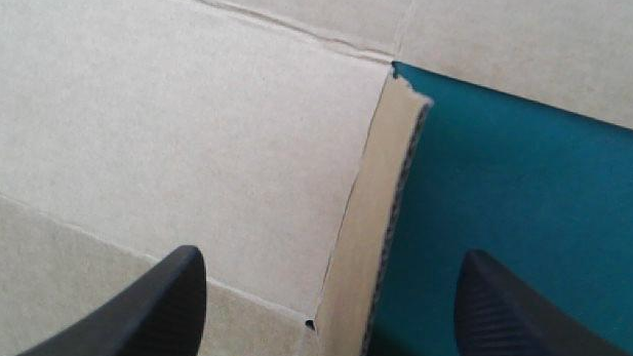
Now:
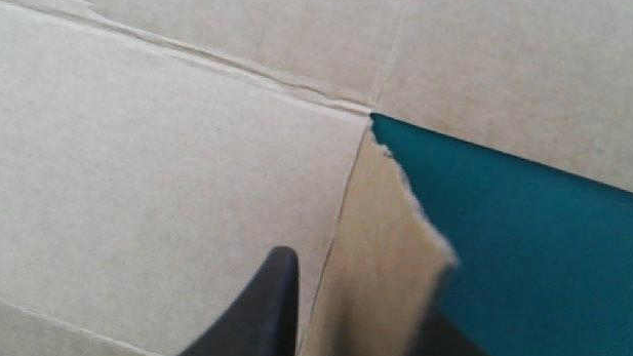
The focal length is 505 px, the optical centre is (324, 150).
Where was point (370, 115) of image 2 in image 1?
[392, 63]
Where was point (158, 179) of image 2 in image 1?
[213, 122]
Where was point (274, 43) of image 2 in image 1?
[312, 2]
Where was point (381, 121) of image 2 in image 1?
[401, 68]
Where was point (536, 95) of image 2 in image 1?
[534, 41]
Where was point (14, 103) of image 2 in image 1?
[100, 58]
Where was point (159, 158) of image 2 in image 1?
[215, 104]
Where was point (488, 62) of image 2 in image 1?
[493, 12]
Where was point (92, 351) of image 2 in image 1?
hidden
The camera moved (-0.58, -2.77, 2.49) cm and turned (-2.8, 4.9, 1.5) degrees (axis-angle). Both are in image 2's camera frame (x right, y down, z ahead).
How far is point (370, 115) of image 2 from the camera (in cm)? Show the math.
Same point in image 1: (392, 63)
Lens distortion: small
With the camera's turn undone = (392, 63) rotated by (2.8, -4.9, -1.5) degrees = (346, 37)
Shift in y = 37 - 115 = -78 px
Pixels from centre = 37 - 150 = -113 px
Depth = (focal length * move down - pixels from centre * move ahead) / shift = (505 * (-2.77) - (-113) * 2.49) / (-78) = (-1398.85 - (-281.37)) / (-78) = -1117.48 / (-78) = 14.3 cm
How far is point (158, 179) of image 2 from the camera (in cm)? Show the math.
Same point in image 1: (213, 122)
Lens distortion: small
With the camera's turn undone = (213, 122) rotated by (2.8, -4.9, -1.5) degrees = (165, 100)
Shift in y = 100 - 179 = -79 px
Pixels from centre = 100 - 150 = -50 px
Depth = (focal length * move down - pixels from centre * move ahead) / shift = (505 * (-2.77) - (-50) * 2.49) / (-79) = (-1398.85 - (-124.5)) / (-79) = -1274.35 / (-79) = 16.1 cm
